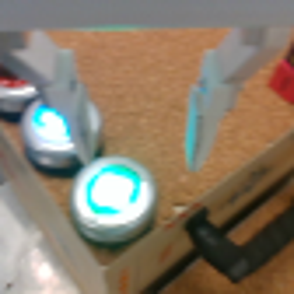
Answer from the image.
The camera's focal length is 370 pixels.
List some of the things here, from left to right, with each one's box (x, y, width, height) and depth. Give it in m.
silver round puck light: [0, 66, 38, 50], 0.324 m
silver round puck light: [21, 102, 81, 70], 0.295 m
silver round puck light: [70, 158, 88, 87], 0.272 m

